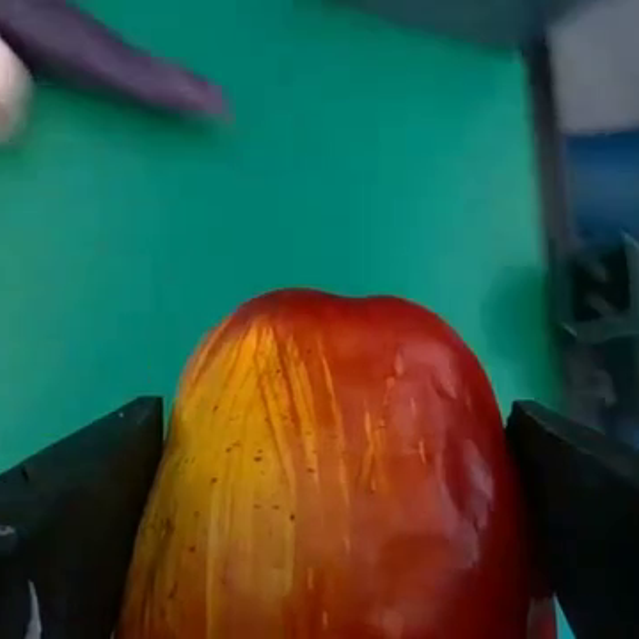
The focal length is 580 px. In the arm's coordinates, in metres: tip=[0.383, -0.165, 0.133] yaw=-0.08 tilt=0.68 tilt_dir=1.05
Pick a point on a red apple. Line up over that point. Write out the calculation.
Red apple: at (339, 476)
Where the gripper would land: (322, 425)
Error right in the picture ≈ -0.009 m, after correcting for the viewing angle (in raw pixels, the point is right of the landing spot)
Error up in the picture ≈ -0.010 m
Picture right, in the arm's axes = (cos(yaw), sin(yaw)) = (cos(-0.08), sin(-0.08)) = (0.997, -0.080)
Picture up, in the arm's axes = (-sin(yaw), cos(yaw)) = (0.080, 0.997)
Move = error right · picture right + error up · picture up = -0.009 · (0.997, -0.080) + (-0.010) · (0.080, 0.997) = (-0.010, -0.009) m
Target = tip + move = (0.383, -0.165) + (-0.010, -0.009) = (0.373, -0.174) m
Distance to move = √((-0.010)² + (-0.009)²) = 0.013 m
Lined up to begin with (within 0.02 m)? 0.013 < 0.02, so yes
